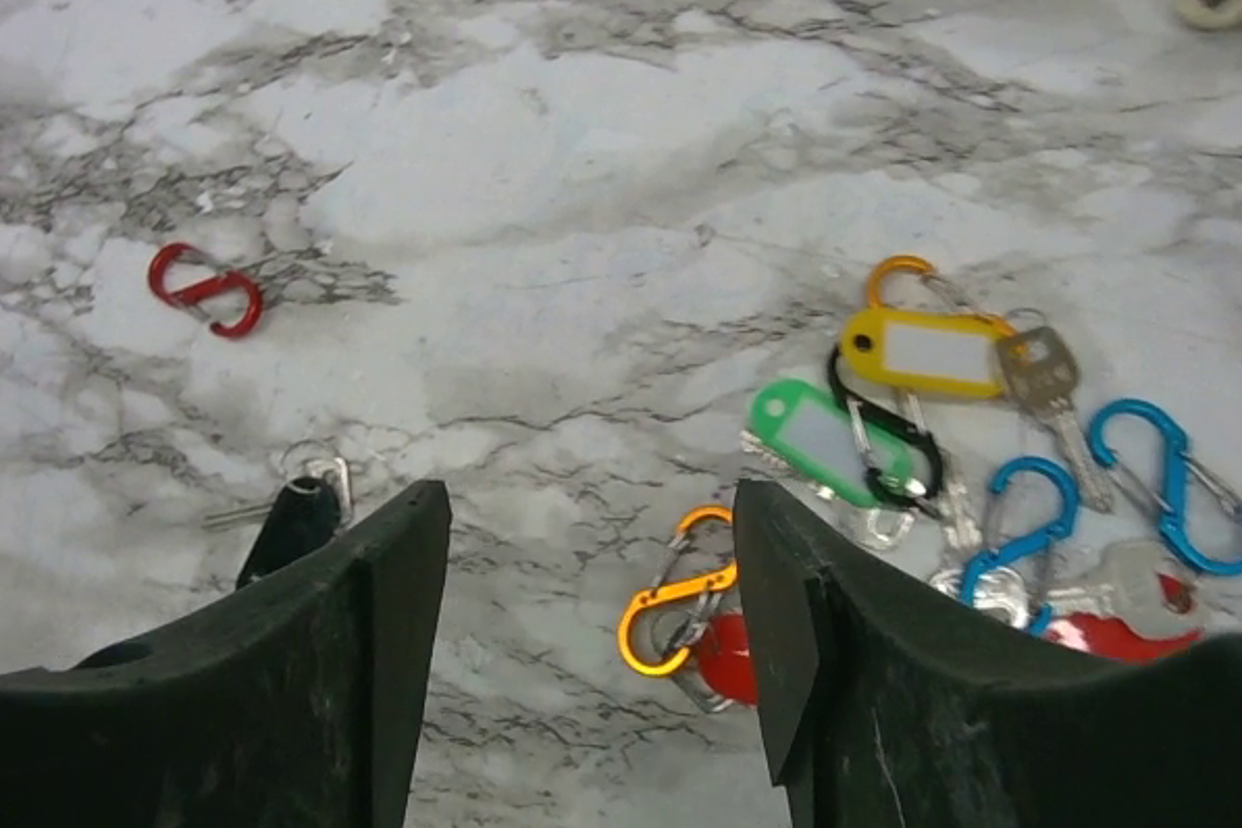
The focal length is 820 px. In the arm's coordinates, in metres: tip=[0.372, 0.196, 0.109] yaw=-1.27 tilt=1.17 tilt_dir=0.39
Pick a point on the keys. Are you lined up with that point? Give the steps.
Keys: at (920, 350)
Spot straight below the gripper: (667, 545)
Offset right in the image ≈ 0.073 m
Offset up in the image ≈ 0.049 m
Image right, in the arm's axes = (cos(yaw), sin(yaw)) = (cos(-1.27), sin(-1.27)) = (0.296, -0.955)
Image up, in the arm's axes = (-sin(yaw), cos(yaw)) = (0.955, 0.296)
Move = offset right * image right + offset up * image up = 0.073 * (0.296, -0.955) + 0.049 * (0.955, 0.296) = (0.068, -0.055) m
New position = tip + move = (0.372, 0.196) + (0.068, -0.055) = (0.440, 0.141) m
Length of the move = sqrt(0.068^2 + (-0.055)^2) = 0.087 m
Lined up (within 0.02 m)? 0.087 >= 0.02, so no
